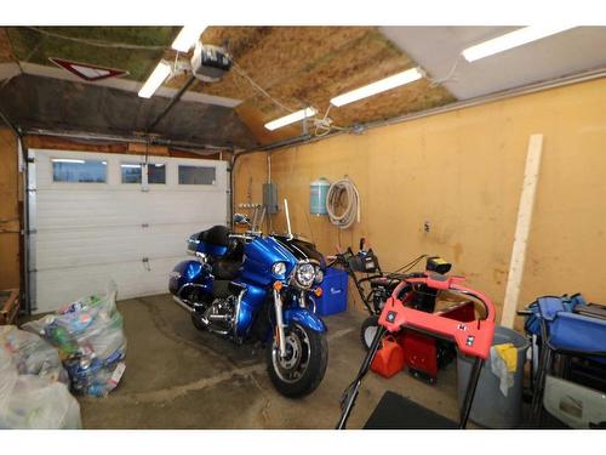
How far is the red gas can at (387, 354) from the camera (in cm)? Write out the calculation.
Opposite edges: (396, 340), (380, 376)
Real size ≈ 31.5 cm
Apparent size = √((396 − 380)² + (376 − 340)²) = 39 px
Focal length ≈ 330 px
Depth = focal length × real size / apparent size = 330 × 31.5 / 39 = 266.5 cm
